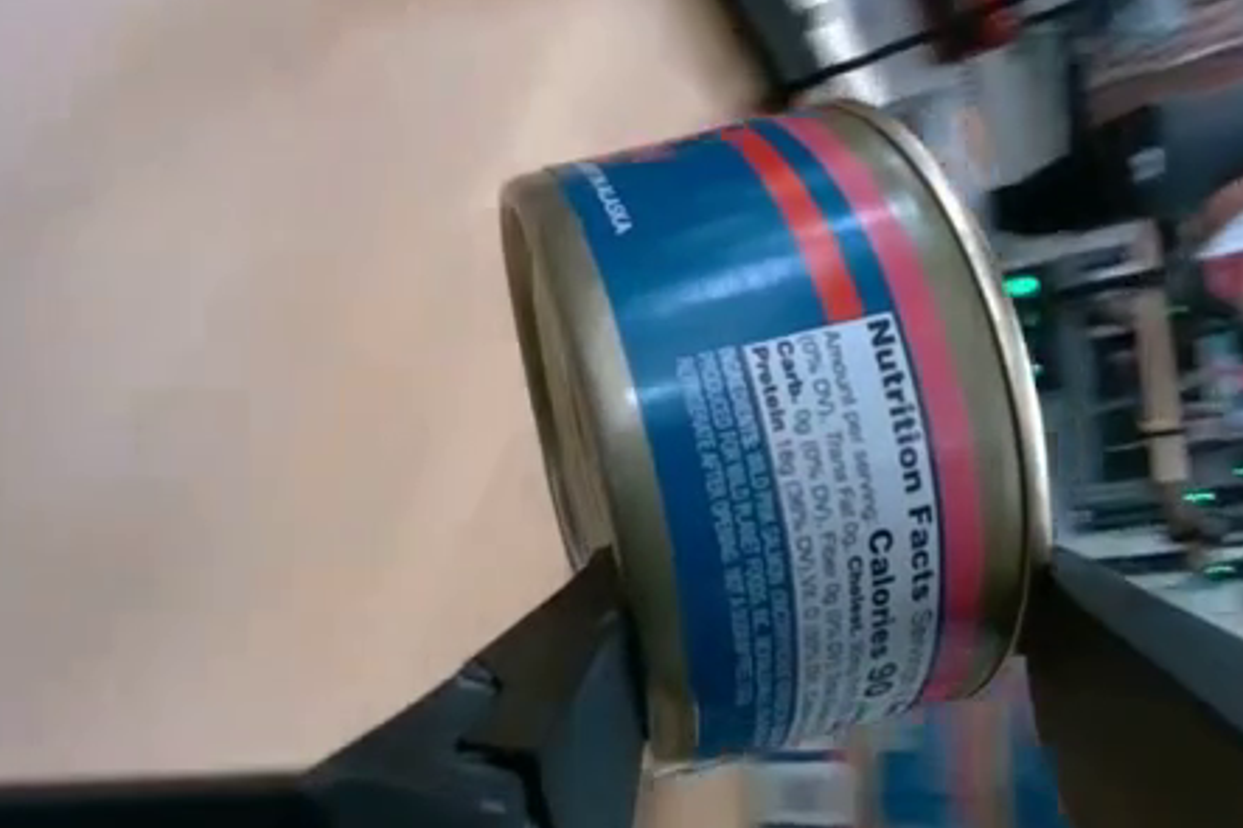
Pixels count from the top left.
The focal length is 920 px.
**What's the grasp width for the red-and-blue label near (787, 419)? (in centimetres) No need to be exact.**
Just about 3 centimetres.

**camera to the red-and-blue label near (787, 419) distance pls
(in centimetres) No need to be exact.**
The depth is 9 centimetres.

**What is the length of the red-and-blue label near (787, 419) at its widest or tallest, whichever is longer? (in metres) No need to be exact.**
Roughly 0.07 metres at its longest.

